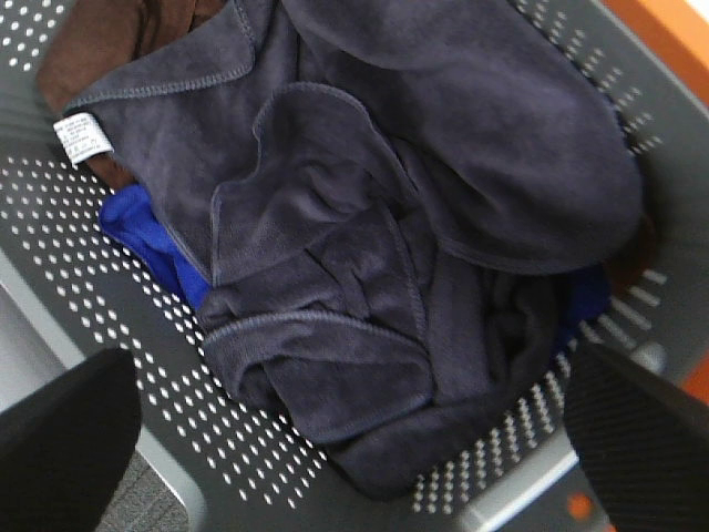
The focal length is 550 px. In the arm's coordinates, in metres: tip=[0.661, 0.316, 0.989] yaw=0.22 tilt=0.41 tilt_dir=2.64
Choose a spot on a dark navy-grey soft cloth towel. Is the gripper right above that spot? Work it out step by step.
Dark navy-grey soft cloth towel: pixel (378, 172)
Going straight down, the gripper lands at: (452, 269)
Error right in the picture: about -0.048 m
Error up in the picture: about 0.053 m
Picture right, in the arm's axes = (cos(yaw), sin(yaw)) = (cos(0.22), sin(0.22)) = (0.976, 0.218)
Picture up, in the arm's axes = (-sin(yaw), cos(yaw)) = (-0.218, 0.976)
Move = error right * picture right + error up * picture up = -0.048 * (0.976, 0.218) + 0.053 * (-0.218, 0.976) = (-0.058, 0.041) m
Target = tip + move = (0.661, 0.316) + (-0.058, 0.041) = (0.603, 0.357) m
Distance to move = sqrt((-0.058)^2 + 0.041^2) = 0.071 m
Lined up (within 0.02 m)? 0.071 >= 0.02, so no
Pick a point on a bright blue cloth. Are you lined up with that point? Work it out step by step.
Bright blue cloth: pixel (126, 218)
Going straight down, the gripper lands at: (452, 269)
Error right in the picture: about -0.204 m
Error up in the picture: about 0.021 m
Picture right, in the arm's axes = (cos(yaw), sin(yaw)) = (cos(0.22), sin(0.22)) = (0.976, 0.218)
Picture up, in the arm's axes = (-sin(yaw), cos(yaw)) = (-0.218, 0.976)
Move = error right * picture right + error up * picture up = -0.204 * (0.976, 0.218) + 0.021 * (-0.218, 0.976) = (-0.204, -0.024) m
Target = tip + move = (0.661, 0.316) + (-0.204, -0.024) = (0.457, 0.292) m
Distance to move = sqrt((-0.204)^2 + (-0.024)^2) = 0.205 m
Lined up (within 0.02 m)? 0.205 >= 0.02, so no
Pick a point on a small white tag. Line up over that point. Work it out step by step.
Small white tag: pixel (82, 137)
Going straight down, the gripper lands at: (452, 269)
Error right in the picture: about -0.230 m
Error up in the picture: about 0.071 m
Picture right, in the arm's axes = (cos(yaw), sin(yaw)) = (cos(0.22), sin(0.22)) = (0.976, 0.218)
Picture up, in the arm's axes = (-sin(yaw), cos(yaw)) = (-0.218, 0.976)
Move = error right * picture right + error up * picture up = -0.230 * (0.976, 0.218) + 0.071 * (-0.218, 0.976) = (-0.240, 0.019) m
Target = tip + move = (0.661, 0.316) + (-0.240, 0.019) = (0.421, 0.335) m
Distance to move = sqrt((-0.240)^2 + 0.019^2) = 0.241 m
Lined up before the move (within 0.02 m)? 0.241 >= 0.02, so no
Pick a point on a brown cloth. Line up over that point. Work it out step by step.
Brown cloth: pixel (104, 33)
Going straight down, the gripper lands at: (452, 269)
Error right in the picture: about -0.219 m
Error up in the picture: about 0.136 m
Picture right, in the arm's axes = (cos(yaw), sin(yaw)) = (cos(0.22), sin(0.22)) = (0.976, 0.218)
Picture up, in the arm's axes = (-sin(yaw), cos(yaw)) = (-0.218, 0.976)
Move = error right * picture right + error up * picture up = -0.219 * (0.976, 0.218) + 0.136 * (-0.218, 0.976) = (-0.243, 0.085) m
Target = tip + move = (0.661, 0.316) + (-0.243, 0.085) = (0.418, 0.401) m
Distance to move = sqrt((-0.243)^2 + 0.085^2) = 0.257 m
Lined up before the move (within 0.02 m)? 0.257 >= 0.02, so no
